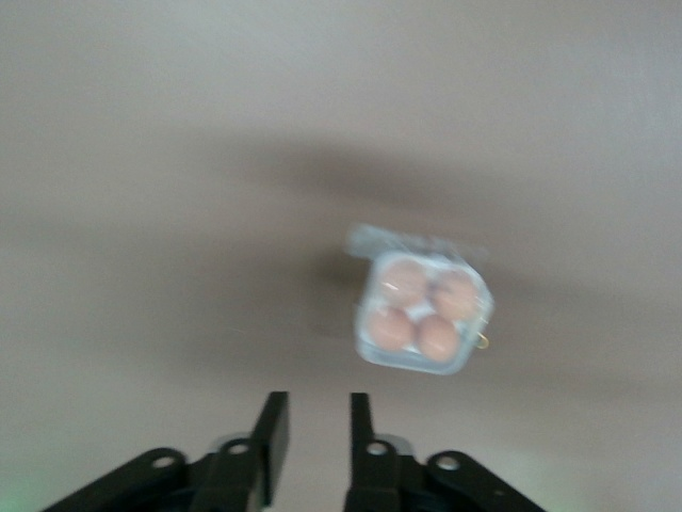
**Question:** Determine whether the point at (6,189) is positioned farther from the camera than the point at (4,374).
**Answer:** no

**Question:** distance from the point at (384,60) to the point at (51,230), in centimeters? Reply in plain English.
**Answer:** Straight-line distance, the point at (384,60) to the point at (51,230): 31.1 cm.

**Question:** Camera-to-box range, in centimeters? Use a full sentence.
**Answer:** The box has a depth from the camera of 39.4 cm.

